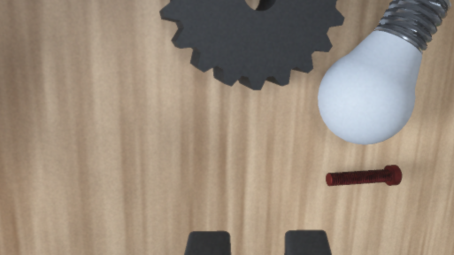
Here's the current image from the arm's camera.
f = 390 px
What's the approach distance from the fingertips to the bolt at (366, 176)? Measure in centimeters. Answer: 4.7cm
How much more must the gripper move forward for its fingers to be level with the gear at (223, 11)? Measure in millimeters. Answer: 32mm
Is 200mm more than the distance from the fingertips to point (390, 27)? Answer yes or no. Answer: yes
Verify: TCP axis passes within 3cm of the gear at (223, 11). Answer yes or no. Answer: no
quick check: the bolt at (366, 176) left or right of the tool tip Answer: right
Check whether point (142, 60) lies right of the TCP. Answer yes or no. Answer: no
